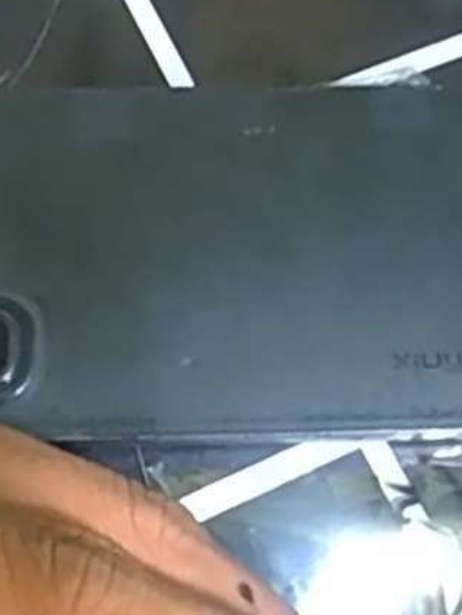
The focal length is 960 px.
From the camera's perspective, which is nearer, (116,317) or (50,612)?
(50,612)

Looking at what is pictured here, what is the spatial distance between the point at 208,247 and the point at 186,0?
0.069 metres

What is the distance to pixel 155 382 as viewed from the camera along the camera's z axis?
18.3cm

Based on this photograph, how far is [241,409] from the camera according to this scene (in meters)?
0.183

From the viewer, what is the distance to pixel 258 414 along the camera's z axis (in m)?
0.183

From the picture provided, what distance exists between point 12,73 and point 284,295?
81mm

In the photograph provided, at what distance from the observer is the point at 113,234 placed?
191 millimetres

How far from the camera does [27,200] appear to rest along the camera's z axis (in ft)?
0.631

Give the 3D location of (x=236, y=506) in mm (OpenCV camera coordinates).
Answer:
(1, 37, 185)

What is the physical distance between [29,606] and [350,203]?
4.44 inches

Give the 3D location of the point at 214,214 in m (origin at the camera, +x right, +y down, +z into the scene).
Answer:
(-0.003, -0.019, 0.193)

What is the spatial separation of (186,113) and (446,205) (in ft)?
0.188

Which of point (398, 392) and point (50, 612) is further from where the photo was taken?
point (398, 392)

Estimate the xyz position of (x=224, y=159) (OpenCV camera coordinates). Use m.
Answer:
(-0.001, -0.031, 0.198)

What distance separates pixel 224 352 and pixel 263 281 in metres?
0.016

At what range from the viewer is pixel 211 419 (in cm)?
18.2

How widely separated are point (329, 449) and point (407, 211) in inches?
1.98

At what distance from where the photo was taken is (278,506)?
18.5 cm

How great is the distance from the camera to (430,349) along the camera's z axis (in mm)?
188

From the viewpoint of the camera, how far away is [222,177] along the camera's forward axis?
0.196m
